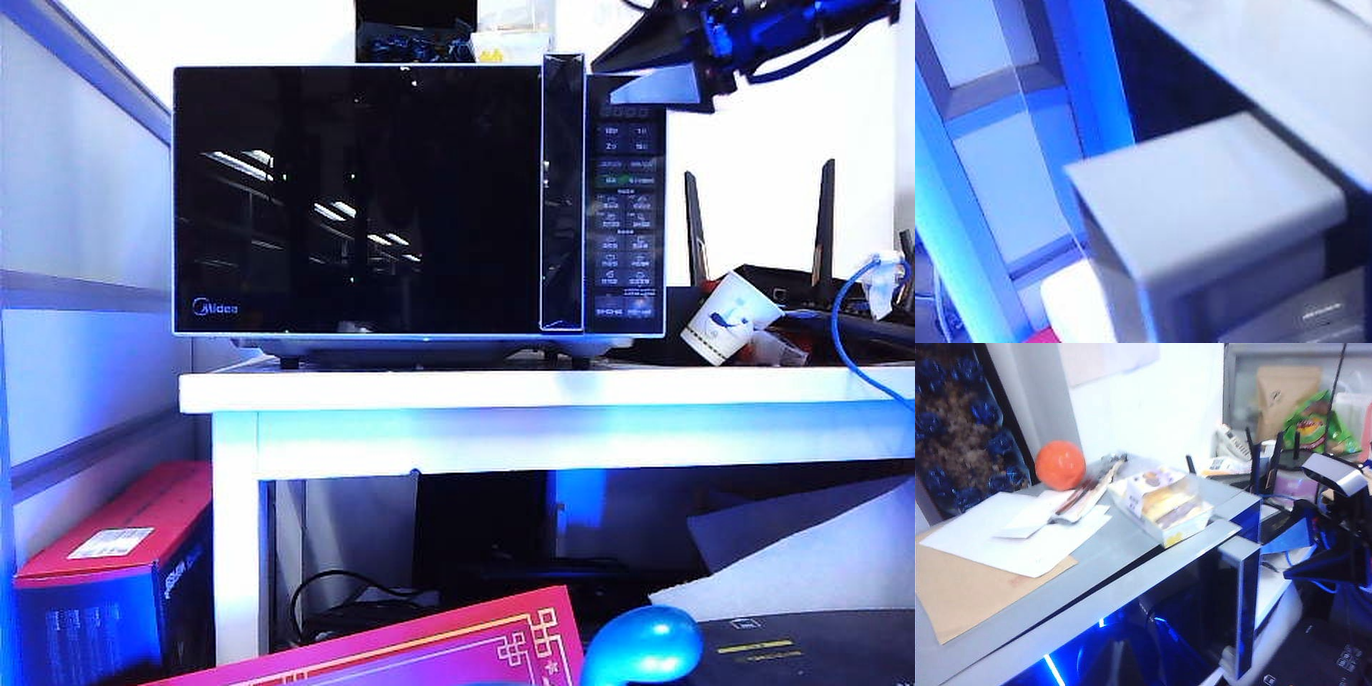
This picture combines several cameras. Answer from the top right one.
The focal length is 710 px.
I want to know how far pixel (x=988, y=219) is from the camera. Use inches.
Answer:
Approximately 24 inches
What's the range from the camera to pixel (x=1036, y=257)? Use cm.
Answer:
Approximately 65 centimeters
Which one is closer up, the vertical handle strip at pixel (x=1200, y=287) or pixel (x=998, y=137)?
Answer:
The vertical handle strip at pixel (x=1200, y=287)
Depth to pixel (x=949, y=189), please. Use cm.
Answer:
Approximately 58 centimeters
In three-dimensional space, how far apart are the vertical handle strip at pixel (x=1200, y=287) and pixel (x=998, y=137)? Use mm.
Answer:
Approximately 506 millimeters
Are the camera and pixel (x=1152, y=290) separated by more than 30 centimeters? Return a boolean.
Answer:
False
